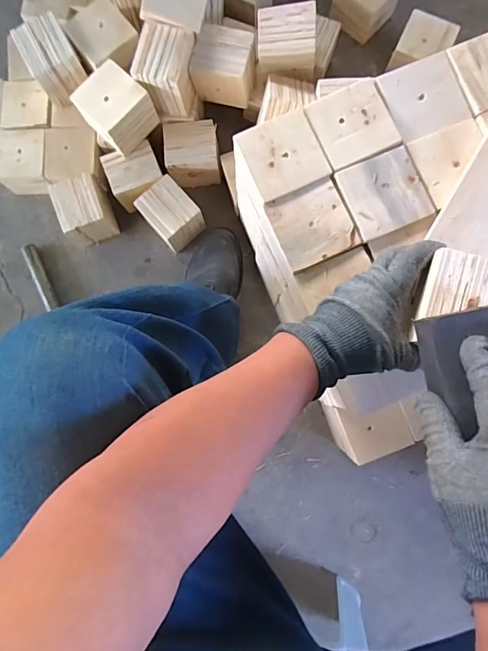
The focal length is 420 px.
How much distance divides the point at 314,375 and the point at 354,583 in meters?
0.567

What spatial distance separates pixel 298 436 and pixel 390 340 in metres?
0.416

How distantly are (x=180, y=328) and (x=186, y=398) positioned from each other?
0.173m

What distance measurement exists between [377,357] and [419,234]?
193 millimetres

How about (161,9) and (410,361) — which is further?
(161,9)

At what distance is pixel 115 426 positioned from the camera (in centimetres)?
30.5

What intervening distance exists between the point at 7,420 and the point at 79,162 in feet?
2.035

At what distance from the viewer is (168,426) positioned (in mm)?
284

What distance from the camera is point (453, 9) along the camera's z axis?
0.852 metres

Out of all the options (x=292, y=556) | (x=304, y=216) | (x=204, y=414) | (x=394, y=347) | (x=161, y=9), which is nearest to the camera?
(x=204, y=414)

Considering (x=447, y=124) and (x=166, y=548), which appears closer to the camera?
(x=166, y=548)

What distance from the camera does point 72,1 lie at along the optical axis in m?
0.810

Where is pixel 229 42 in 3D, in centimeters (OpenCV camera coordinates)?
(-2.2, -44.7, 67.1)

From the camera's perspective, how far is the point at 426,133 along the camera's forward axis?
516 mm

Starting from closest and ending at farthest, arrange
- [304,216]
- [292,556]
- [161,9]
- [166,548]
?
[166,548] < [304,216] < [161,9] < [292,556]

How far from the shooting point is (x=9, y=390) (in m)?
0.286

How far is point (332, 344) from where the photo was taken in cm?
37.8

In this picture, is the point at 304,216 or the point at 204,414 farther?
the point at 304,216

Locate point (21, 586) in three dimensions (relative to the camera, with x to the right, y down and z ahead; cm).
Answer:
(-9.9, 11.5, 18.8)

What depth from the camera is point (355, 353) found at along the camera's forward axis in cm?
38.2

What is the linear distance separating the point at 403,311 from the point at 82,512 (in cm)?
31.5

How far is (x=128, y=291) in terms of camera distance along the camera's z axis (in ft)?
1.498

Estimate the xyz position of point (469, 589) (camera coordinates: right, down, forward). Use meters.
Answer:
(0.156, 0.182, 0.293)
